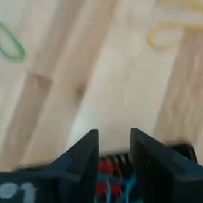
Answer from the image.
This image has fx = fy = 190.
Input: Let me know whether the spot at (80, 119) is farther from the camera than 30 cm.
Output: no
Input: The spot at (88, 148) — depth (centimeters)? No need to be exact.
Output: From where the picture was taken, the spot at (88, 148) is about 8 cm away.
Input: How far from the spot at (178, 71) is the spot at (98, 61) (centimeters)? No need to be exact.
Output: The segment joining the spot at (98, 61) and the spot at (178, 71) has a length of 9 cm.
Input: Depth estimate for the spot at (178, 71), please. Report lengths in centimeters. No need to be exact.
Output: The depth of the spot at (178, 71) is 22 cm.
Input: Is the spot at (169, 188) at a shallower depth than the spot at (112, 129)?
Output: yes
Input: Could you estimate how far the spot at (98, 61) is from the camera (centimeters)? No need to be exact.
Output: In camera coordinates, the spot at (98, 61) has a depth of 24 cm.
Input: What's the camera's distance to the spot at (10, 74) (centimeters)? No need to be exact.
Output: The range from the camera to the spot at (10, 74) is 25 cm.
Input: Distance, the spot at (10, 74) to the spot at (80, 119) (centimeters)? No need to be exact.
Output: Taking depth into account, the spot at (10, 74) and the spot at (80, 119) are 11 cm apart.
